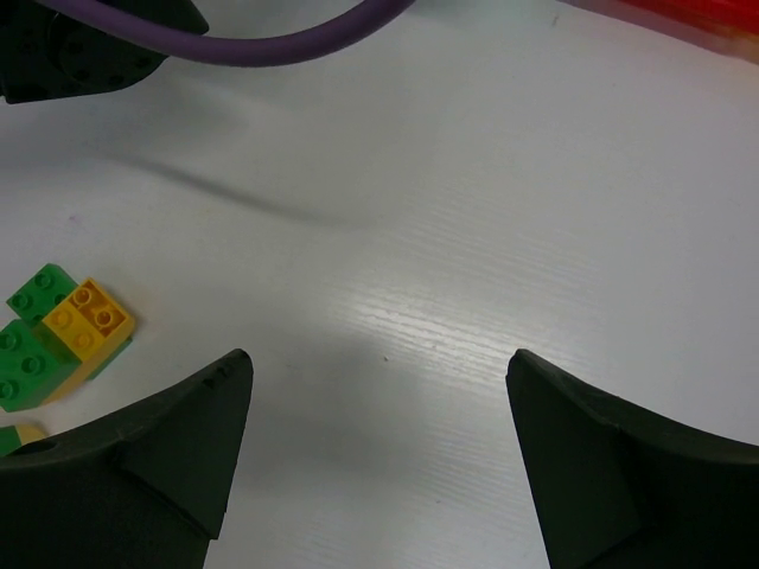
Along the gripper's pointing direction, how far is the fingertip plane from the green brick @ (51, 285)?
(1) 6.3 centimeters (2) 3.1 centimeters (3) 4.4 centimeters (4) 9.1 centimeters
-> (4) 9.1 centimeters
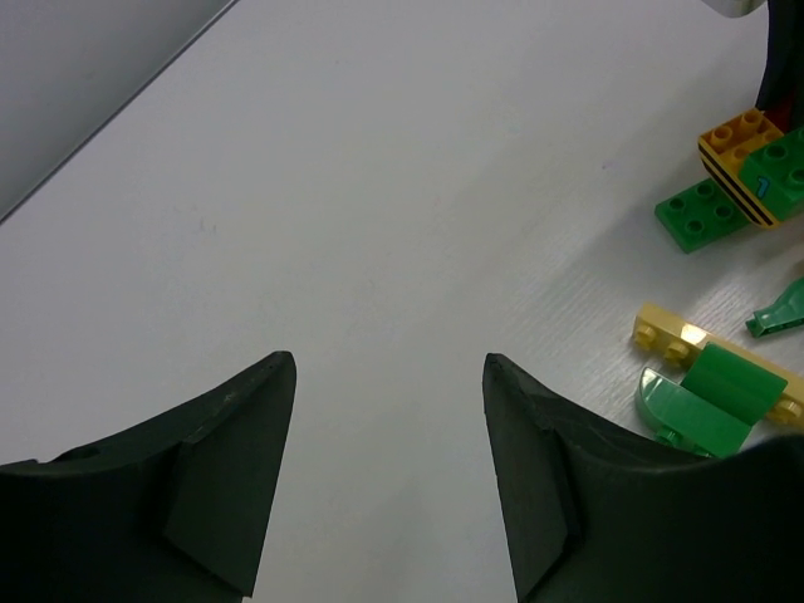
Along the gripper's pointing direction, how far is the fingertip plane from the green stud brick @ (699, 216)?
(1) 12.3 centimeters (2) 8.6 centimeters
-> (1) 12.3 centimeters
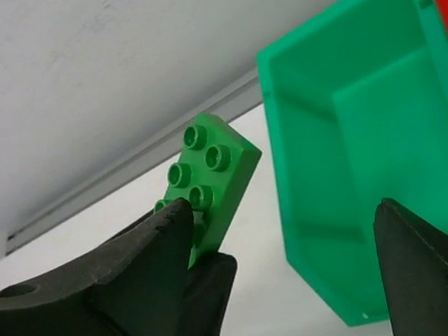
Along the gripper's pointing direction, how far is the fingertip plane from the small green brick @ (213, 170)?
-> 0.9 centimeters
